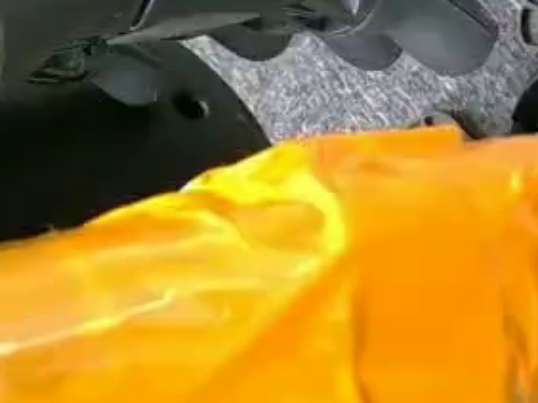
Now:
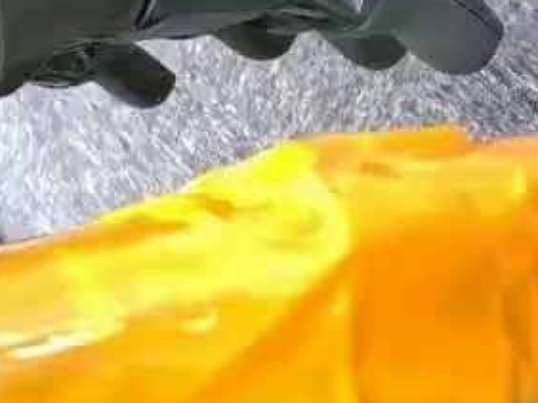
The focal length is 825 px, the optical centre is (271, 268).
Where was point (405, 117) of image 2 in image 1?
out of view
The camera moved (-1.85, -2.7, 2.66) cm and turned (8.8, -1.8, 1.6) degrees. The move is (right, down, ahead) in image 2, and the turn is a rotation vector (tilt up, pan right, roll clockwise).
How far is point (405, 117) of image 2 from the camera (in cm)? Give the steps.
Match in image 1: out of view, so can't triangulate
Depth by eye ≈ 51.9 cm
